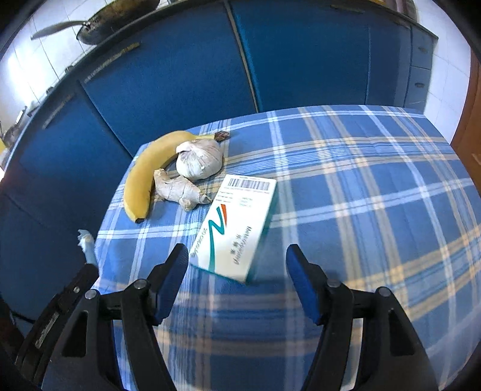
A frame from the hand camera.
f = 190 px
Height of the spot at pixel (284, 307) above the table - 0 centimeters
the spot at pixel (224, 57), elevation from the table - 7 centimeters
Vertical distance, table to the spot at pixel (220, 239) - 2 centimeters
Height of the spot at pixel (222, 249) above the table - 2 centimeters
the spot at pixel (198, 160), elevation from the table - 3 centimeters
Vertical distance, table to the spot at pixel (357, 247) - 0 centimeters
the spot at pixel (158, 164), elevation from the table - 2 centimeters
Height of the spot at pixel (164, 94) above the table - 4 centimeters
